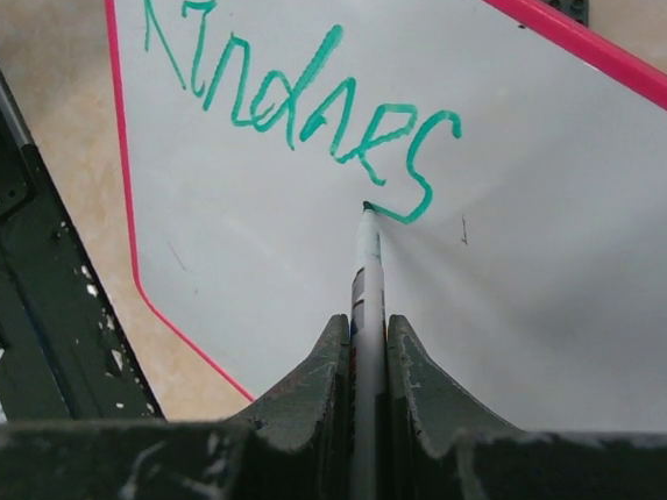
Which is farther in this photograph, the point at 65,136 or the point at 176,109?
the point at 65,136

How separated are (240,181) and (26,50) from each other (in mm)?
367

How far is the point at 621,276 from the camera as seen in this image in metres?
0.141

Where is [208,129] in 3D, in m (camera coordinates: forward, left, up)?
(0.228, 0.054, 0.053)

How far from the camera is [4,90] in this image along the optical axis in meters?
0.478

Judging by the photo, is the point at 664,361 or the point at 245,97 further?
the point at 245,97

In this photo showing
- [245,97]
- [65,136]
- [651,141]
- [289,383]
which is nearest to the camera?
[289,383]

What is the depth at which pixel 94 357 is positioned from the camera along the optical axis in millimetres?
421

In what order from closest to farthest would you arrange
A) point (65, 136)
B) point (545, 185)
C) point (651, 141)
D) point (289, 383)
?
1. point (289, 383)
2. point (651, 141)
3. point (545, 185)
4. point (65, 136)

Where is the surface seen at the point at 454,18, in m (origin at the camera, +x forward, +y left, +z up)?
(0.131, -0.032, 0.061)

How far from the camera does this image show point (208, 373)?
1.291 feet

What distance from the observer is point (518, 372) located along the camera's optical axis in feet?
0.620

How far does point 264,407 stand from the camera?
3.12 inches

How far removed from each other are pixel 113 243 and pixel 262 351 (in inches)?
7.74

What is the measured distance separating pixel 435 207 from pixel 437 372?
0.085 meters

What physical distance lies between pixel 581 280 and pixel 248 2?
14.5 cm

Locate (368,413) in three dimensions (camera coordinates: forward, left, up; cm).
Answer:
(9.5, -0.7, -3.1)

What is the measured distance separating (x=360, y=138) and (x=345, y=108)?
0.037 ft

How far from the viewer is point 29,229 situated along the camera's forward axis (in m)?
0.452

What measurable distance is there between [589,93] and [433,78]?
44 mm

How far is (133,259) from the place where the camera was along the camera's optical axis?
1.154 ft

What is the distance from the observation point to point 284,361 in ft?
0.960

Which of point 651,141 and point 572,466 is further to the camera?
point 651,141
